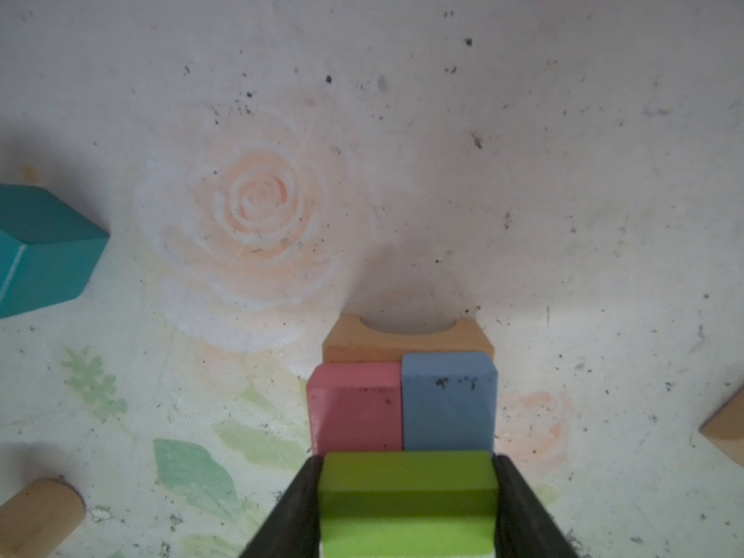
**Question:** From the camera's view, is the claim 'the green block located at column 400, row 502 is not right of the short tan wooden cylinder located at column 56, row 510' mistaken?
**Answer:** yes

**Question:** If the green block located at column 400, row 502 and the short tan wooden cylinder located at column 56, row 510 traded places in a tray, with the short tan wooden cylinder located at column 56, row 510 moving to where the green block located at column 400, row 502 is, which way in the image would the short tan wooden cylinder located at column 56, row 510 move, left or right?
**Answer:** right

**Question:** Flicking between left and right images of a stereo camera here, which would appear to jump more: the light blue brick located at column 450, row 382 or the short tan wooden cylinder located at column 56, row 510?
**Answer:** the light blue brick

**Question:** To give the light blue brick located at column 450, row 382 more sideways clearance from the teal block located at column 37, row 247, which way should the light blue brick located at column 450, row 382 be slid in the image, right or left?
**Answer:** right

**Question:** For someone facing the camera, would it be right to tell them the light blue brick located at column 450, row 382 is on their right compared to the teal block located at column 37, row 247?
**Answer:** no

